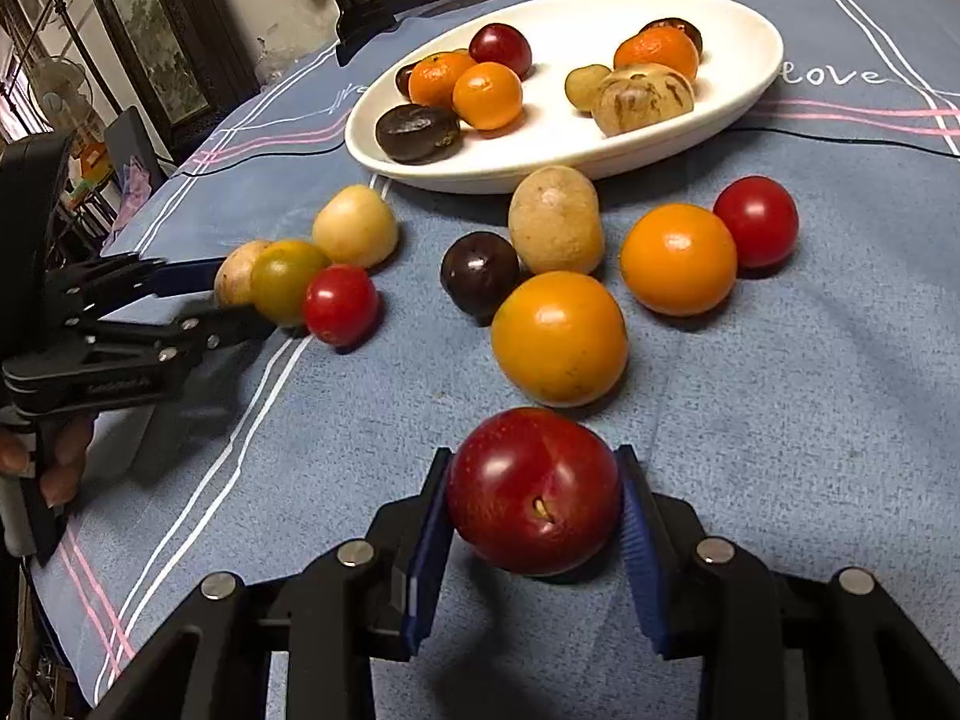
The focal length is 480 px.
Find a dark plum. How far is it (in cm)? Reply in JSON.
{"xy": [480, 273], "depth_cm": 15.8}
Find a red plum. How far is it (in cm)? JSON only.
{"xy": [534, 490], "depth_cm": 9.5}
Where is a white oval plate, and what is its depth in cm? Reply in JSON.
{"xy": [739, 54], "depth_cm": 22.5}
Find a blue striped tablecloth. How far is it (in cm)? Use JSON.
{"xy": [898, 337], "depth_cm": 12.2}
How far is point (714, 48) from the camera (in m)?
0.244
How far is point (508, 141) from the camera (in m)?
0.238
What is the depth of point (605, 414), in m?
0.137
